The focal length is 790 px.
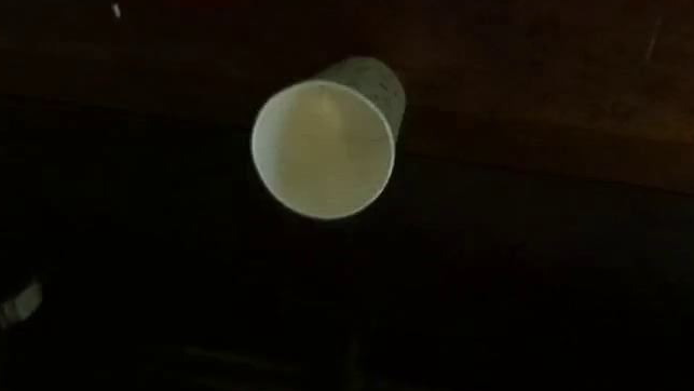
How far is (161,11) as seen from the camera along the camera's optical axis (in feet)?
1.92

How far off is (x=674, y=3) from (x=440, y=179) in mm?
200

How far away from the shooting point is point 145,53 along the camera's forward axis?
0.60m

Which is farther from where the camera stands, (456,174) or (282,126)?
(456,174)

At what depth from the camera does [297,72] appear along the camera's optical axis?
22.78 inches

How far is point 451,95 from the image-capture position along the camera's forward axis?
556mm

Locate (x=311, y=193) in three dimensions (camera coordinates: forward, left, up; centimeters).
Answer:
(45.8, 2.0, 0.1)

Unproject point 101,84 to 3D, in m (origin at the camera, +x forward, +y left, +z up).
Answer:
(0.623, 0.182, 0.082)

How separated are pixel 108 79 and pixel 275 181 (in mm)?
231

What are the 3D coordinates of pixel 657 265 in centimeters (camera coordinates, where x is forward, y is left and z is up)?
(57.3, -23.3, -5.2)

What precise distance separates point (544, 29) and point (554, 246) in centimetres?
16.6

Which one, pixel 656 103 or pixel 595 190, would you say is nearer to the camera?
pixel 656 103

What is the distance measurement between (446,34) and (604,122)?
4.91 inches

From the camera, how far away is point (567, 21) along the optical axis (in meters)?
0.51

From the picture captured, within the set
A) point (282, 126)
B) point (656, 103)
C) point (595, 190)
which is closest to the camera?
point (282, 126)

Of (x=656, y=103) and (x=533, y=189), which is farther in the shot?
(x=533, y=189)

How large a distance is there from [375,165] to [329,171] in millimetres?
28

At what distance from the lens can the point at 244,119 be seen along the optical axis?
1.988 ft

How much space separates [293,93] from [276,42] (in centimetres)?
13.8

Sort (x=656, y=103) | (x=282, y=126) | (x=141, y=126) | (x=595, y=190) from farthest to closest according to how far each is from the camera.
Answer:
1. (x=141, y=126)
2. (x=595, y=190)
3. (x=656, y=103)
4. (x=282, y=126)

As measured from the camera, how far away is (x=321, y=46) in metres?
0.56

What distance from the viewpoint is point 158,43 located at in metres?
0.60

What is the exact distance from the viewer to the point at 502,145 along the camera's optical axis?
0.56 meters
